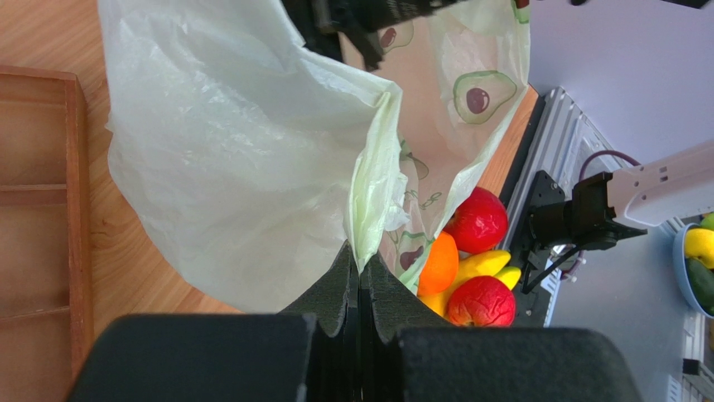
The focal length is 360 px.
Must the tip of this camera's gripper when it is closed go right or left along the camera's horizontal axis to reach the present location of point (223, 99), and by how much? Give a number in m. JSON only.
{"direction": "left", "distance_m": 0.064}

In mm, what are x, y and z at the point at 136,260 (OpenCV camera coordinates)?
(-191, 47, 304)

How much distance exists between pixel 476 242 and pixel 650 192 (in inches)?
7.40

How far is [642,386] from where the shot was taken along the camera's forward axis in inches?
24.33

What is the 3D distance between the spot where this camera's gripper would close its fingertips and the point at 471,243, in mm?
294

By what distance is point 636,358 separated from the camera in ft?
2.059

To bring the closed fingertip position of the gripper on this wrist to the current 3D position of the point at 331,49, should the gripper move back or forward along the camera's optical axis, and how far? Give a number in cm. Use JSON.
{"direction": "forward", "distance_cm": 3.9}

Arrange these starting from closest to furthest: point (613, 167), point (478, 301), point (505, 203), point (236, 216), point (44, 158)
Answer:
point (236, 216) → point (44, 158) → point (478, 301) → point (505, 203) → point (613, 167)

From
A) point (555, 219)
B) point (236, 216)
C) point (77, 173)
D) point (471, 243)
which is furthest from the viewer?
point (555, 219)

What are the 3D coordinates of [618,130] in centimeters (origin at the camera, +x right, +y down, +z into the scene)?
(51.3, -14.6, 71.5)

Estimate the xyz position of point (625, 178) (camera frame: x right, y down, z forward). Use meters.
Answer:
(0.304, -0.029, 0.415)

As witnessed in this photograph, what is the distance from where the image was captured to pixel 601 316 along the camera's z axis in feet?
1.976

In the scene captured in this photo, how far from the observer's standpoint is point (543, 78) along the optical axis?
2.294 feet

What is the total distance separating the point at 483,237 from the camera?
0.412 m

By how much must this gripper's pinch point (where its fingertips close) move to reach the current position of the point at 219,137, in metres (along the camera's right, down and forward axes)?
(-0.067, -0.051, 0.023)

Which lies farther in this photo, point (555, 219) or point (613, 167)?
point (613, 167)

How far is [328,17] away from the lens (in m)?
0.176

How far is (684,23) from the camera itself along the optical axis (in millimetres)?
529

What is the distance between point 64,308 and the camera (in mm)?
247

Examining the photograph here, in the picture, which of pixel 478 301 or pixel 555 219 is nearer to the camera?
pixel 478 301

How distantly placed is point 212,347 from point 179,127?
16.9cm

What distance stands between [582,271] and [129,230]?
0.646 metres

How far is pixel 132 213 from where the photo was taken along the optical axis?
1.018ft

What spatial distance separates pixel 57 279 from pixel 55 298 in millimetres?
15

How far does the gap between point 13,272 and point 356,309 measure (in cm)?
31.2

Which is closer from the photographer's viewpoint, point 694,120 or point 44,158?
point 44,158

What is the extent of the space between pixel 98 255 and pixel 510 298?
380mm
